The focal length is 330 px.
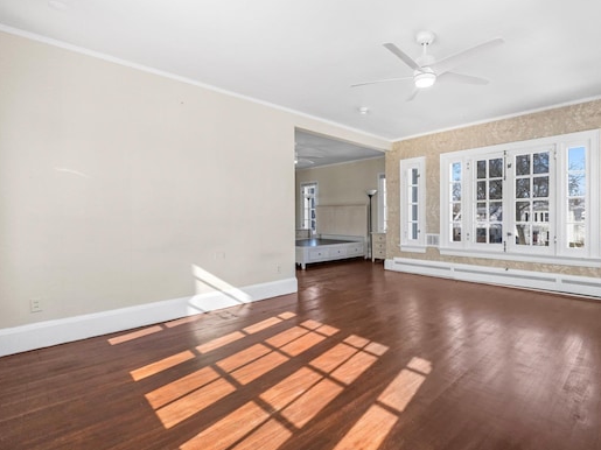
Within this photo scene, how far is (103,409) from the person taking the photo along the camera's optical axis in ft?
7.33

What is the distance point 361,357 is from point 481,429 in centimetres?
113

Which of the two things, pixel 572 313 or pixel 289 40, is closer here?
pixel 289 40

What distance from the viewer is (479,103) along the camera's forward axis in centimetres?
465

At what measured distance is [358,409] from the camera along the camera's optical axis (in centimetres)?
206

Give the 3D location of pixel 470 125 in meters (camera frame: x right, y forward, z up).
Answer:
(3.13, 5.71, 1.83)

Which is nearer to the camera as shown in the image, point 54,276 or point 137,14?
point 137,14

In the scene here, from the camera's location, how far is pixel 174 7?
270 cm

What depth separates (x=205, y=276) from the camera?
14.2 feet

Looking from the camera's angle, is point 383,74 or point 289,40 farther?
point 383,74

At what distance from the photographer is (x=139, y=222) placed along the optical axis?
12.5 feet

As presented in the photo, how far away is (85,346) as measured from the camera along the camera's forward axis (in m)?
3.29

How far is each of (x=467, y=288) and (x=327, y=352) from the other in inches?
135

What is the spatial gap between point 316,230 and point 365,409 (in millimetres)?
8941

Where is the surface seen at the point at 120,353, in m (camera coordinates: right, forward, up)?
(-1.60, 3.11, -1.16)

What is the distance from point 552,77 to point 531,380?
354cm

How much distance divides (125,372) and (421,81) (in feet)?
11.7

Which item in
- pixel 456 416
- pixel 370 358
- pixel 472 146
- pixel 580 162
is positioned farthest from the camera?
pixel 472 146

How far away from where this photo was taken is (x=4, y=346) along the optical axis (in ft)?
10.3

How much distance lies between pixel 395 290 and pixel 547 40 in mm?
3752

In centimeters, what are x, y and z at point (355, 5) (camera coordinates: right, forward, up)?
(44, 254, 174)

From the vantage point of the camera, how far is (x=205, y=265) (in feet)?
14.2

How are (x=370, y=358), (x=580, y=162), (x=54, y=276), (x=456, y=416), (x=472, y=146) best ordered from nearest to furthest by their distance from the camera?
(x=456, y=416) < (x=370, y=358) < (x=54, y=276) < (x=580, y=162) < (x=472, y=146)
